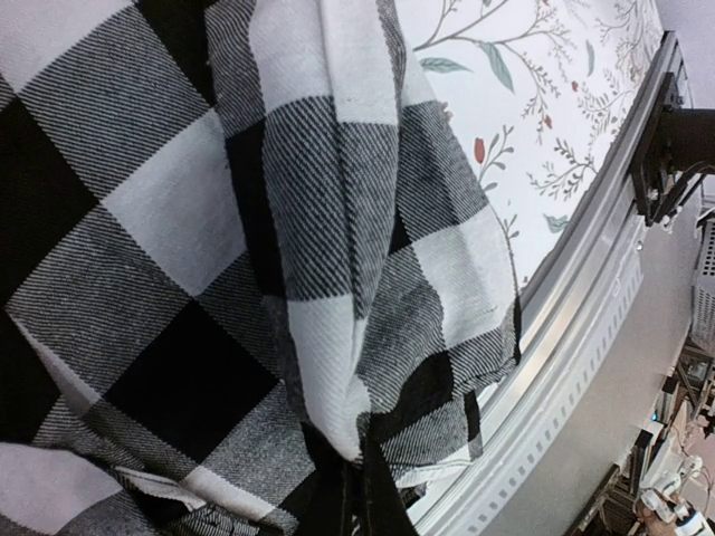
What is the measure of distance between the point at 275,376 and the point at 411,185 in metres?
0.074

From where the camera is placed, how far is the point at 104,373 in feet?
0.288

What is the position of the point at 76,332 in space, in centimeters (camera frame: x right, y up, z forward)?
(-7.6, -1.9, 8.5)

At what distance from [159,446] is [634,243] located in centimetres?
34.3

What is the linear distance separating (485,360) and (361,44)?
3.98 inches

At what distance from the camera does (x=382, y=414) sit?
0.101 m

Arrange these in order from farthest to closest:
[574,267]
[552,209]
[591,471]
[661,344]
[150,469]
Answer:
1. [661,344]
2. [591,471]
3. [574,267]
4. [552,209]
5. [150,469]

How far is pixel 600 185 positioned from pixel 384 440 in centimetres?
21.8

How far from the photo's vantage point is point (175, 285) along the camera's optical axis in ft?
0.322

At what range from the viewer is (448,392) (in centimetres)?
11.6

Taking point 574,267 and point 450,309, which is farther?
point 574,267

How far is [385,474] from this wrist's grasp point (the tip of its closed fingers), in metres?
0.021

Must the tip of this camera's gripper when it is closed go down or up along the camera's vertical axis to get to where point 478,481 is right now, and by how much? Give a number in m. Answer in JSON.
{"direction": "down", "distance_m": 0.084}

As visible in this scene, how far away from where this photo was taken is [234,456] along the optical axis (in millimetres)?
113

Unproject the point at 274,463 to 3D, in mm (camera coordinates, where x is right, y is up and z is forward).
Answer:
(-29, -72, 122)

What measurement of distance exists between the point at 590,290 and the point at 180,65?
0.263 metres

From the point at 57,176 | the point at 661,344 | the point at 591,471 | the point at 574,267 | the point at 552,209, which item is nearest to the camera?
the point at 57,176

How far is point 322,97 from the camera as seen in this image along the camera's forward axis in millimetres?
69

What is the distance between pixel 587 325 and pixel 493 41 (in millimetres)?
197

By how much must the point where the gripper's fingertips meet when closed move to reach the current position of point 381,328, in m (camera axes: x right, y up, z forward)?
(0.007, 0.034, 0.009)

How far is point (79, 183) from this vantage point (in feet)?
0.258

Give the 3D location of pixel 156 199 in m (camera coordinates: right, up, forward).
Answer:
(-0.052, 0.017, 0.091)

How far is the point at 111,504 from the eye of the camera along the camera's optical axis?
0.080 metres

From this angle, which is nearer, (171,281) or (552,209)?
(171,281)

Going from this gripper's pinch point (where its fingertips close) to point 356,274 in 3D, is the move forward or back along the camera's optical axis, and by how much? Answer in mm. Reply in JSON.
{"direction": "back", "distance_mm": 18}

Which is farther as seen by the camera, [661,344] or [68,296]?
[661,344]

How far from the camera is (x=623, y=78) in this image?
0.735 ft
